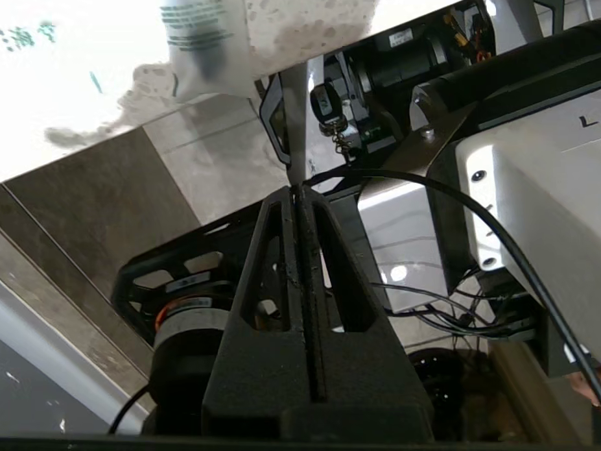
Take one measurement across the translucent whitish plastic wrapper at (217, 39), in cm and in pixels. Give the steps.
Real span ≈ 3.3 cm
Opposite edges: (168, 44), (247, 36)
Span in the image = √((247 - 168)² + (44 - 36)²) = 79 px
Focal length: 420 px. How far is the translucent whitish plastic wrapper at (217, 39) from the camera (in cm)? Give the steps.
Distance = focal length × real span / span in the image = 420 × 3.3 / 79 = 17.5 cm
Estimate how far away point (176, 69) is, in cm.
18.0
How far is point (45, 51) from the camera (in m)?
0.174
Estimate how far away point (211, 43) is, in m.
0.167
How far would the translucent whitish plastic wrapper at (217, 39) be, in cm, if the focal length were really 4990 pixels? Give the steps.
Distance = focal length × real span / span in the image = 4990 × 3.3 / 79 = 208.4 cm
